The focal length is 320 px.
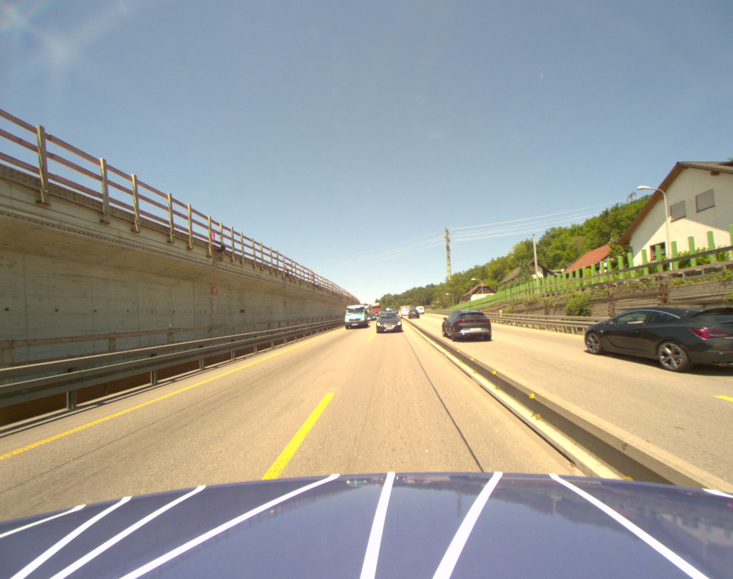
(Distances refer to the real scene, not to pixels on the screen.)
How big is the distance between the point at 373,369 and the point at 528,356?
532 centimetres

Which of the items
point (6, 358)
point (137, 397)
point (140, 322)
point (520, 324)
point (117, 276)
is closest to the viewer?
point (137, 397)

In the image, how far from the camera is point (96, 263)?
10.5 metres

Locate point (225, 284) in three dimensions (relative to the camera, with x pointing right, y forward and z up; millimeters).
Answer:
(-7527, 17878, 200)

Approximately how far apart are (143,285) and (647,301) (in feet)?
65.7

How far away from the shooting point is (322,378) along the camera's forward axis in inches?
325

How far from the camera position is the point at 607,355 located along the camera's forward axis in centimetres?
953

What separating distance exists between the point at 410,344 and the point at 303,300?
2087 centimetres

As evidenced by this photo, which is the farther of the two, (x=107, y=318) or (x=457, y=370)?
(x=107, y=318)

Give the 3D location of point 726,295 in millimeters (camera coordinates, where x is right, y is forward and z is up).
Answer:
(11483, 9176, -174)

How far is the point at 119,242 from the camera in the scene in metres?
10.6

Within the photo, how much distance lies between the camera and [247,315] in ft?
69.0

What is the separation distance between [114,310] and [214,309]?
5984 millimetres

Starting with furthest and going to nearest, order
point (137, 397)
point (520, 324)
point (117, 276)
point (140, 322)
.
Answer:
1. point (520, 324)
2. point (140, 322)
3. point (117, 276)
4. point (137, 397)

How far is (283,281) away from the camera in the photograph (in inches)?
989

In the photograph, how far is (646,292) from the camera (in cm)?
1236

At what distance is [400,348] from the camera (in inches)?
541

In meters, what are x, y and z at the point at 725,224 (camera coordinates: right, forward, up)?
(25.13, 20.50, 4.52)

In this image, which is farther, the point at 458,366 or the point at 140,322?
the point at 140,322

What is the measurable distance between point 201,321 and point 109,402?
9422mm

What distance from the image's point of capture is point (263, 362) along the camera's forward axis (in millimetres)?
11640

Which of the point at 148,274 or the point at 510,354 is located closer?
the point at 510,354

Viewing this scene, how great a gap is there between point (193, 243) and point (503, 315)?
2324 centimetres
